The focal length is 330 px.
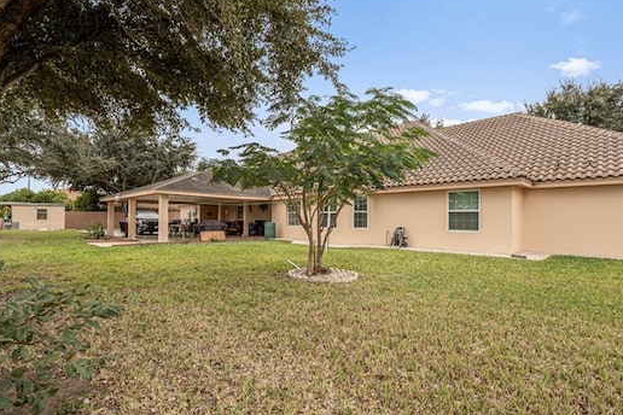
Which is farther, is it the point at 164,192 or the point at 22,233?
the point at 22,233

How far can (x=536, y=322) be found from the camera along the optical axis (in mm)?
4130

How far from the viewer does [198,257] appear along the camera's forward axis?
1036cm

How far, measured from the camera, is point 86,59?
661 centimetres

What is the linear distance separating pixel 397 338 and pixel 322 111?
4.14 metres

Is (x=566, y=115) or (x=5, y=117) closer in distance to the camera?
(x=5, y=117)

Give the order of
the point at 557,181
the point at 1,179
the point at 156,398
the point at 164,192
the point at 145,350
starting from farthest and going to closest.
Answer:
the point at 1,179 > the point at 164,192 > the point at 557,181 > the point at 145,350 > the point at 156,398

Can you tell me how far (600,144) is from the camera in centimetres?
1055

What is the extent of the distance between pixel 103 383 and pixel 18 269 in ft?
25.6

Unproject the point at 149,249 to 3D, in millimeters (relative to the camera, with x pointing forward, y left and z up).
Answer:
(12879, 6095, -1580)

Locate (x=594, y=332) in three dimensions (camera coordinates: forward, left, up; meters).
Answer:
(3.77, -3.45, -1.52)

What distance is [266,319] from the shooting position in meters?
4.58

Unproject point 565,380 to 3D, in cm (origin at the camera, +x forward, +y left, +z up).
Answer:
(277, -227, -154)

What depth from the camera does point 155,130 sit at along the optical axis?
29.5 feet

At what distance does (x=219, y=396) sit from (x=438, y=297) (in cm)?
395

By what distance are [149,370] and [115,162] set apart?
78.4 ft

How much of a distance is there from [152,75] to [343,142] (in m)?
3.99

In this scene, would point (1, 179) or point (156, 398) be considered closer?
point (156, 398)

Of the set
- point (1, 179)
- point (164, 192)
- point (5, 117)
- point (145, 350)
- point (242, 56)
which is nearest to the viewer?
point (145, 350)

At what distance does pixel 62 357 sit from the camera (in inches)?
125

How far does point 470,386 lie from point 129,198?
18.1m

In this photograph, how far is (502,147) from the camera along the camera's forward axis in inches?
498

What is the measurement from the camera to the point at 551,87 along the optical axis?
21.9 metres
